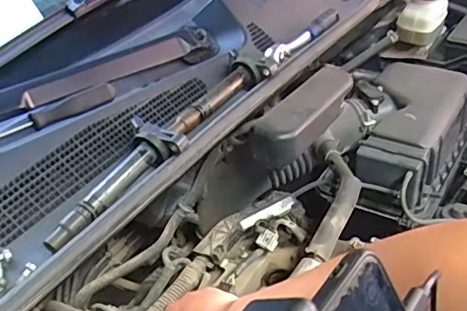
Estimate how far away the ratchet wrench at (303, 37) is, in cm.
74.1
